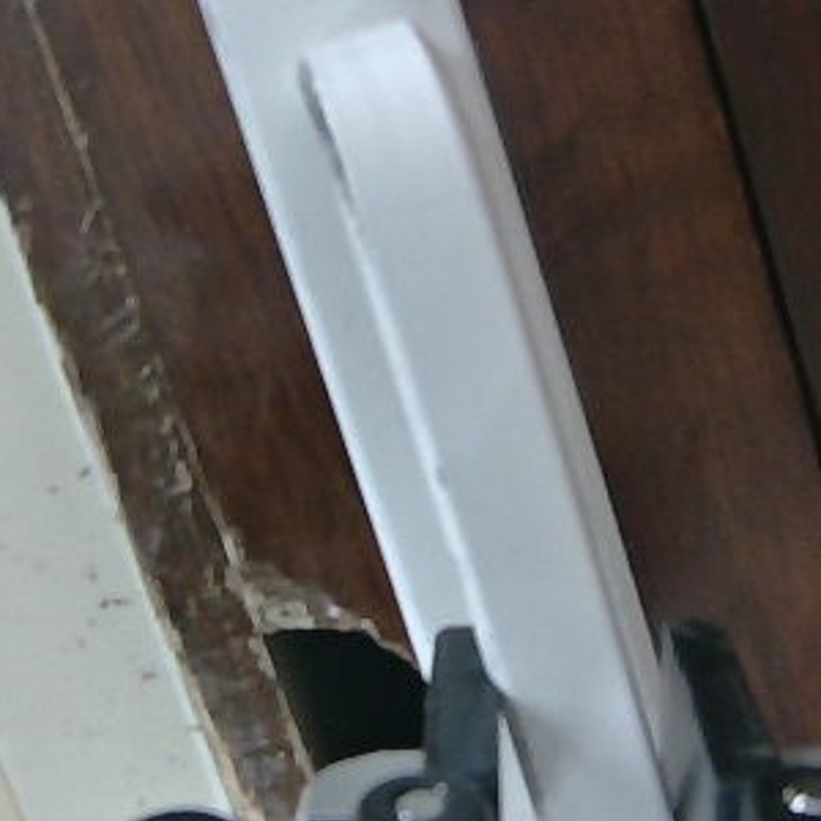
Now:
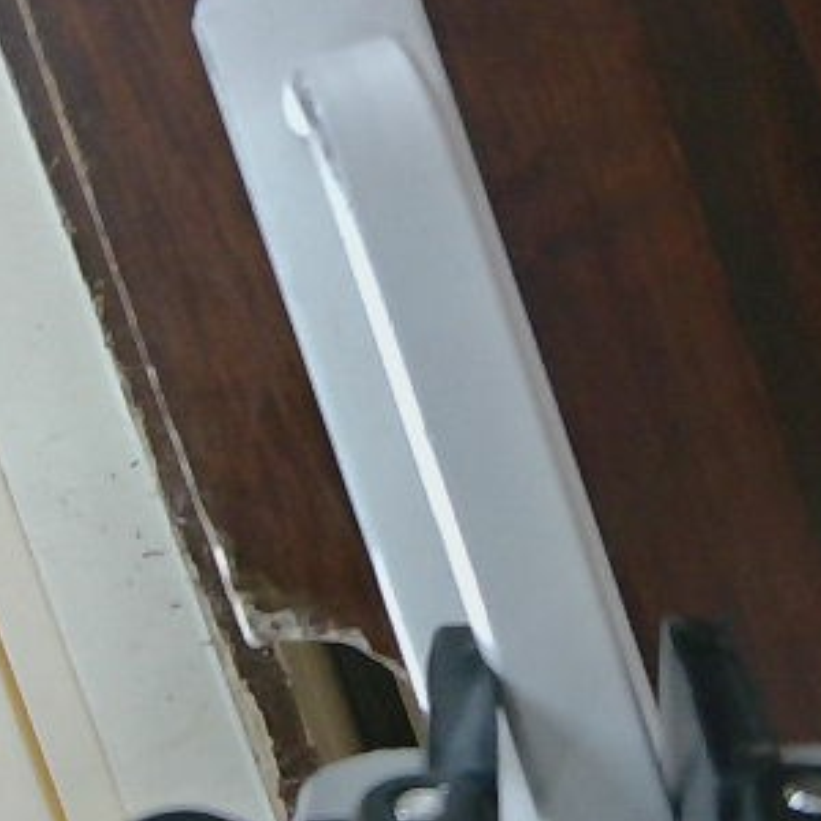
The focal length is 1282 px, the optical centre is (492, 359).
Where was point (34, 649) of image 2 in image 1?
out of view
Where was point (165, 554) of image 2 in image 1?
[130, 599]
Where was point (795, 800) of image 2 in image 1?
on the gripper
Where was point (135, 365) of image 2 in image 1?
[85, 335]
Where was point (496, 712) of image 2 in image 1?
moved
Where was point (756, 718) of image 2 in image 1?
on the gripper
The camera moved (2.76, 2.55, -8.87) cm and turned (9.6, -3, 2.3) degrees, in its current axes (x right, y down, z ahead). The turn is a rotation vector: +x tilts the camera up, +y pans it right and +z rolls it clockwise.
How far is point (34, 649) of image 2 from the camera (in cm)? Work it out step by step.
Match in image 1: out of view, so can't triangulate
Estimated depth ≈ 25.8 cm
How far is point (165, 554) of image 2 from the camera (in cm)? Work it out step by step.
Match in image 1: (130, 599)
Lens distortion: small
Without the rotation = (130, 599) rotated by (-9.6, 3, -2.3) degrees = (201, 840)
Parallax in y = 840 − 554 = 286 px
Pixels from centre = 840 − 359 = 481 px
Depth = (focal length × move down − pixels from centre × move ahead) / parallax = (1282 × 2.55 − 481 × (-8.87)) / 286 = (3269.1 − (-4266.47)) / 286 = 7535.57 / 286 = 26.3 cm
